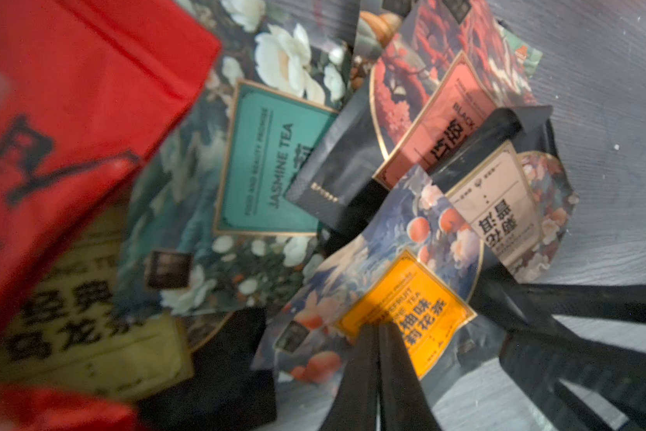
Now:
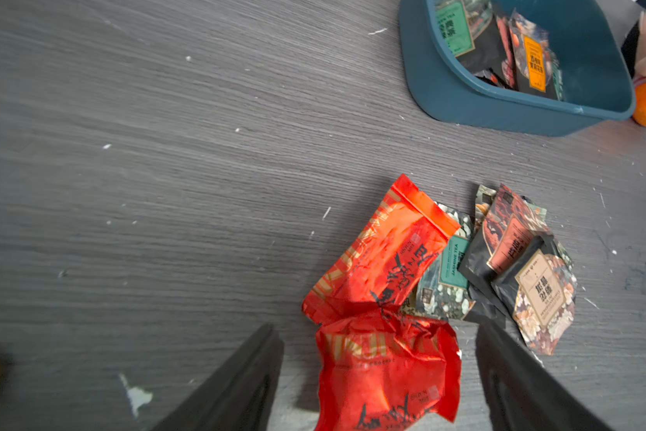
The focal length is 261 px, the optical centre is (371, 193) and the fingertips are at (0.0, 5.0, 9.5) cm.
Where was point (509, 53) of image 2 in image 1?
out of view
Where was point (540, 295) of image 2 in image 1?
[488, 237]
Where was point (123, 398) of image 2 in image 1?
out of view
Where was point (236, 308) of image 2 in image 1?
out of view
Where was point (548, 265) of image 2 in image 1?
[521, 175]
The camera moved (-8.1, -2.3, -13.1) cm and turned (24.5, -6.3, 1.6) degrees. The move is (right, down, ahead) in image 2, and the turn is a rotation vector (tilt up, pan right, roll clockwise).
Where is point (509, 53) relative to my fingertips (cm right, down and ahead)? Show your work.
Same point in image 1: out of view, so can't triangulate
Depth by eye ≈ 24.0 cm
Right of the camera ≈ 12.7 cm
Down from the camera ≈ -12.0 cm
Offset = (right, down, depth) - fingertips = (12.7, -12.0, 24.0) - (0.0, 5.0, 9.5) = (12.7, -17.0, 14.5) cm
Between the fingers? no
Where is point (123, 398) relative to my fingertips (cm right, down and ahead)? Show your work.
Same point in image 1: out of view, so can't triangulate
Depth by eye ≈ 12.5 cm
Right of the camera ≈ -12.0 cm
Down from the camera ≈ 9.2 cm
Offset = (right, down, depth) - fingertips = (-12.0, 9.2, 12.5) - (0.0, 5.0, 9.5) = (-12.0, 4.2, 3.0) cm
Between the fingers? no
